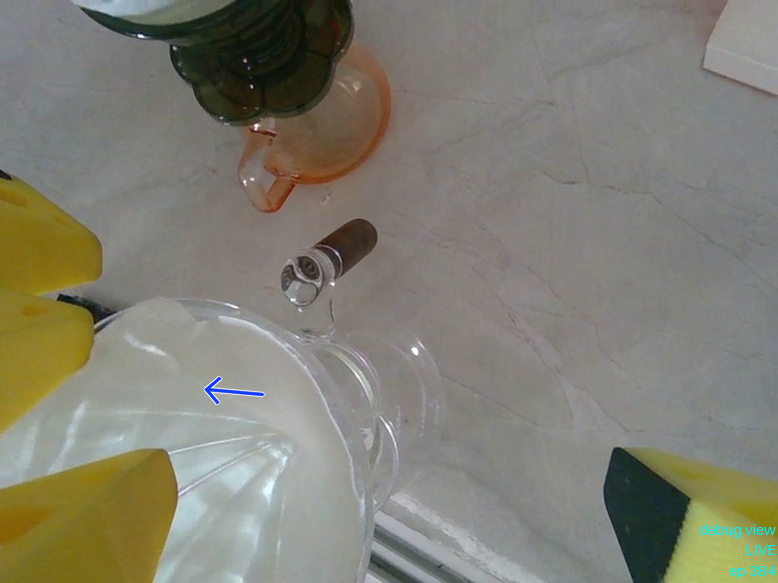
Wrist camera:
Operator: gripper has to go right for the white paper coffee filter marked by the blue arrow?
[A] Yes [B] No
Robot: [B] No
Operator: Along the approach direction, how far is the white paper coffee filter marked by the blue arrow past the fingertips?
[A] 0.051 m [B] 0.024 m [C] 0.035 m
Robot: [C] 0.035 m
